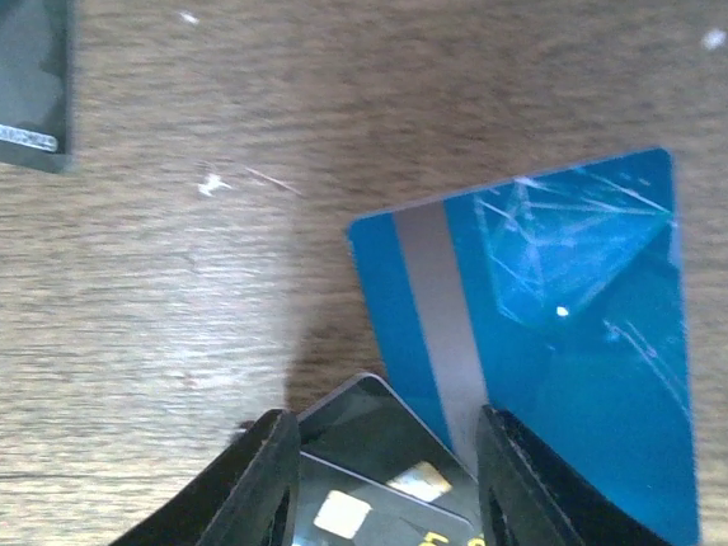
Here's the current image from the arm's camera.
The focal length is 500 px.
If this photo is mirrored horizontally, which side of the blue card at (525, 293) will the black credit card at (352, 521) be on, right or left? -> right
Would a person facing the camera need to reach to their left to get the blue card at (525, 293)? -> yes
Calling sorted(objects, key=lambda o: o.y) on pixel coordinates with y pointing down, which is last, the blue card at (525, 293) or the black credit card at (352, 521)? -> the black credit card
